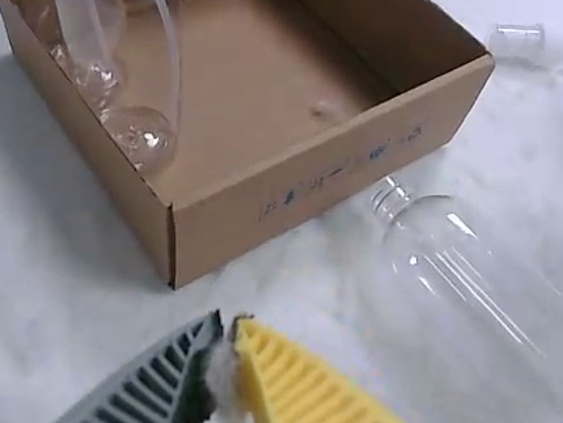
Prompt: The cardboard box @ <307, 186> from the spot at pixel <204, 67>, distance?
Response: Just about 10.7 cm.

Prompt: From this vantage point, how far off is the cardboard box @ <307, 186>?
Response: It's about 23.0 cm away.

Prompt: Report the depth value at the spot at pixel <21, 38>.
Response: That's 25.3 cm.

